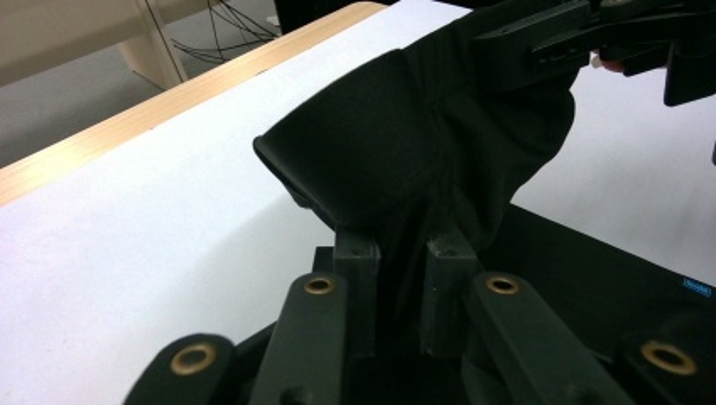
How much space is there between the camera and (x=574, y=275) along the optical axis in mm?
208

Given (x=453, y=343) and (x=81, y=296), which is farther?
(x=81, y=296)

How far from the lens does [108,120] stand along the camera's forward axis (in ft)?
1.313

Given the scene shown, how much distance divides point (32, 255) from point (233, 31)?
6.332 ft

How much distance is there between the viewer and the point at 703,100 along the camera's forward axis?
0.316 meters

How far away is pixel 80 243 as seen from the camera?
0.841ft

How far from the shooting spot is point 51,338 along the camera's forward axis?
0.209 m

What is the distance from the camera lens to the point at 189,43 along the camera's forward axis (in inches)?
75.41

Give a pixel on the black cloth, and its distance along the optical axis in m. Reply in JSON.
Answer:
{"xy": [406, 159], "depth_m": 0.089}

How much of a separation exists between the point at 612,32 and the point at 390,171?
10.1 centimetres

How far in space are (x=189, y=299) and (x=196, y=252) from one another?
35 millimetres

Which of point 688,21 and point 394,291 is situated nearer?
point 394,291

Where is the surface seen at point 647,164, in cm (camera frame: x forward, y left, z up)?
(27.1, -21.6, 2.9)

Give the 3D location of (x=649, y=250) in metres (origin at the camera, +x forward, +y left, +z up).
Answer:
(0.221, -0.178, -0.029)

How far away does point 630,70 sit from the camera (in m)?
0.147

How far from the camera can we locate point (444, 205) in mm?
106

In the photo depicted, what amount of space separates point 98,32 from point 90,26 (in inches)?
1.18

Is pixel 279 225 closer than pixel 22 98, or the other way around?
pixel 279 225
